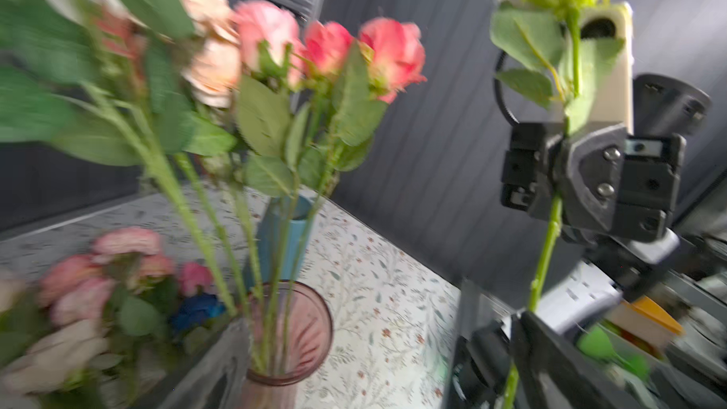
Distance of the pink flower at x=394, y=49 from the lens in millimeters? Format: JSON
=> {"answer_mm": 245}
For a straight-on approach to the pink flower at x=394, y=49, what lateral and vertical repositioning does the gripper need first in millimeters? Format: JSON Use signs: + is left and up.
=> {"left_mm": -11, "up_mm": 73}
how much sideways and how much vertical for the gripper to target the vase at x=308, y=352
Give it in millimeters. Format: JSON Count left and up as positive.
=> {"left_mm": 74, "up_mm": -185}
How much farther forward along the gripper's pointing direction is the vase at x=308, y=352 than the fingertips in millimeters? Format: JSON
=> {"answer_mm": 103}
